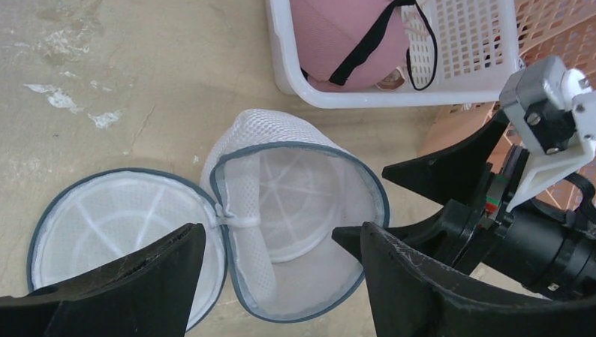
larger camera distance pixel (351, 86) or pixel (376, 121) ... pixel (376, 121)
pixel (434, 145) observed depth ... 46.4cm
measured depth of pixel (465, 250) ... 19.7cm
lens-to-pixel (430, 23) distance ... 49.5cm
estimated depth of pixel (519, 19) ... 50.0cm
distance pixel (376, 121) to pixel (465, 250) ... 27.4cm
